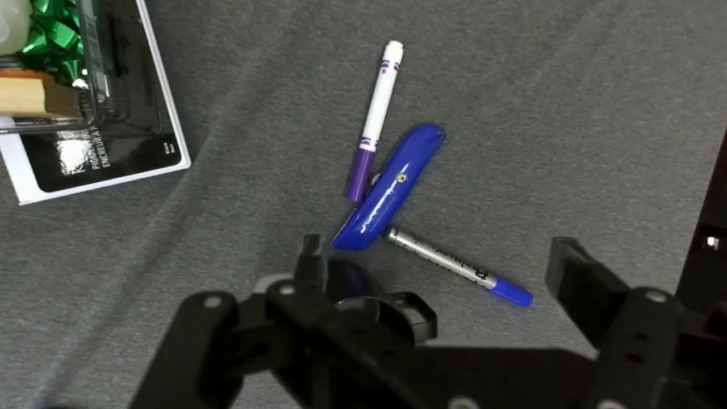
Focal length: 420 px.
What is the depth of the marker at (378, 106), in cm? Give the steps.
Physical size: about 14.0 cm
Opposite edges: (353, 202), (396, 41)
Apparent size = sqrt((396 - 353)^2 + (202 - 41)^2) = 167 px
Depth = focal length * physical size / apparent size = 420 * 14.0 / 167 = 35.2 cm
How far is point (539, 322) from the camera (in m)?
0.445
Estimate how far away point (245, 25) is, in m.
0.332
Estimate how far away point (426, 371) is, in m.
0.076
